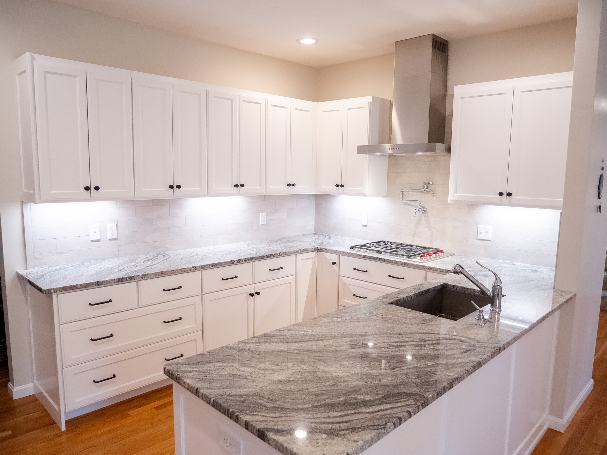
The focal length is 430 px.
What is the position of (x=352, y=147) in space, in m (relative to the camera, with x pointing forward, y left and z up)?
(3.98, -0.45, 0.75)

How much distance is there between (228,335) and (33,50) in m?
2.42

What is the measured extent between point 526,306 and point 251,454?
1661 mm

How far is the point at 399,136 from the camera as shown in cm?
366

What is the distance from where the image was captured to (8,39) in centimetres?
276

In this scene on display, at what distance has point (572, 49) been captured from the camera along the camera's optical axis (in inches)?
121

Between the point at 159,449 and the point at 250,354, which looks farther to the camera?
the point at 159,449

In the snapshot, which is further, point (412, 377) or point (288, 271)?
point (288, 271)

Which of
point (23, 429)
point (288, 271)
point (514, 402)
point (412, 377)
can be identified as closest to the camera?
point (412, 377)

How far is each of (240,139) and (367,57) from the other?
1.59 m

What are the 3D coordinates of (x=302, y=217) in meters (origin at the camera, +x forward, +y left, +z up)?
(4.69, 0.01, 0.11)

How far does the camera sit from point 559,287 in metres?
2.57

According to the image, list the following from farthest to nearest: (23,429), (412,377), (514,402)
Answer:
1. (23,429)
2. (514,402)
3. (412,377)

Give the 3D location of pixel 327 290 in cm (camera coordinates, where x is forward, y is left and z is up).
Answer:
(395, -22, -58)

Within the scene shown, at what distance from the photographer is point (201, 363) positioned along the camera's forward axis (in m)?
1.53

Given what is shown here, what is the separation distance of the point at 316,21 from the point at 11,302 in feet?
9.58

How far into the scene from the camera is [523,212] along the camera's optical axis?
10.8 ft

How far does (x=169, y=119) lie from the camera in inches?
125

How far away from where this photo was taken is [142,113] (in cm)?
304

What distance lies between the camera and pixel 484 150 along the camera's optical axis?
3.16 m

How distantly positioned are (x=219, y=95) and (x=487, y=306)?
2535 millimetres

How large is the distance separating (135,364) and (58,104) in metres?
1.75

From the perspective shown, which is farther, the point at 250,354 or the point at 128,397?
the point at 128,397
